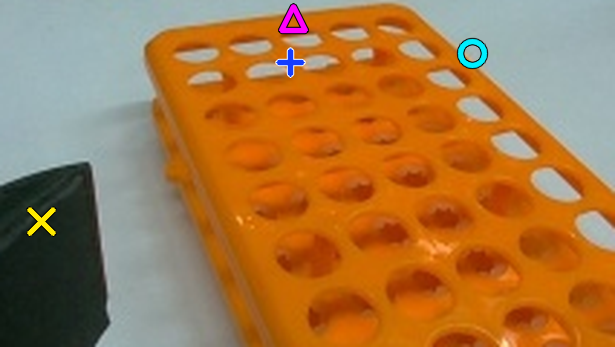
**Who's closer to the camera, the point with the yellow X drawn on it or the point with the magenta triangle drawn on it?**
point with the yellow X drawn on it

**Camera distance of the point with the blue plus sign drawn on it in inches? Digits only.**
9.8

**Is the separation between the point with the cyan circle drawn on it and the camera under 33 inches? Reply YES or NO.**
YES

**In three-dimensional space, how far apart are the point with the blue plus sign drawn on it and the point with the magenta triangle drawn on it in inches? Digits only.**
1.4

